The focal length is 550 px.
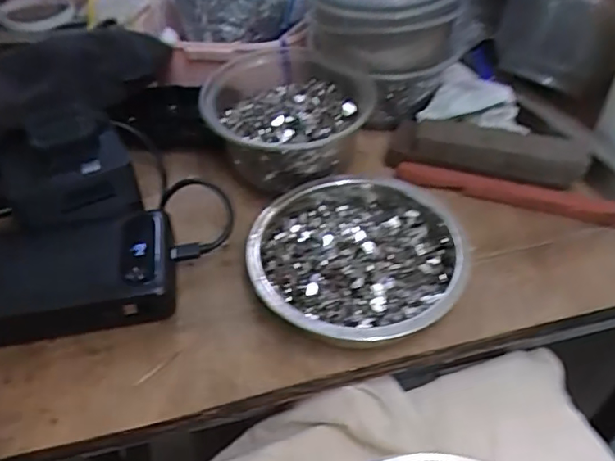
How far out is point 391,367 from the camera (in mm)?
300

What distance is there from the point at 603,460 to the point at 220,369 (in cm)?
20.8

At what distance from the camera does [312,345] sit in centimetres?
30.3

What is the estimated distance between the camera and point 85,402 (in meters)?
0.279

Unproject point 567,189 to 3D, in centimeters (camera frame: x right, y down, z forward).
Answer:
(17.2, -2.7, 36.9)

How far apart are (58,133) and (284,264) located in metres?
0.179

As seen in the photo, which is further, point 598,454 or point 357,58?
point 357,58

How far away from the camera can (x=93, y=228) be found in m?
0.340

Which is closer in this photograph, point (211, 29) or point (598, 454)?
point (598, 454)

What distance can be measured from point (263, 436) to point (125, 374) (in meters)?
0.088

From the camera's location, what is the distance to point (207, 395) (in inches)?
11.12

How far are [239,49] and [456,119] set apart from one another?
0.588 feet

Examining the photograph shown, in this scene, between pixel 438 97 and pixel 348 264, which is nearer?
pixel 348 264

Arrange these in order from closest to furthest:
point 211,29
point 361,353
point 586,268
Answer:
point 361,353, point 586,268, point 211,29

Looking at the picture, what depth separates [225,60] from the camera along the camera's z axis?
1.421ft

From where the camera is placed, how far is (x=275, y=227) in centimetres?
34.7

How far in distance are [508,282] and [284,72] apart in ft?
0.745

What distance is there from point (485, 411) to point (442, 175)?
16.0 centimetres

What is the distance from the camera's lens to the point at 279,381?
288 mm

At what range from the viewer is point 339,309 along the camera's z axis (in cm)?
29.2

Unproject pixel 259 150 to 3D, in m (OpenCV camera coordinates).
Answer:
(-0.030, -0.051, 0.347)

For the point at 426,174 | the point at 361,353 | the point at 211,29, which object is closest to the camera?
the point at 361,353

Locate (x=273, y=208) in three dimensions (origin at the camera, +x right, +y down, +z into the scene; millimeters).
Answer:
(-22, -14, 354)
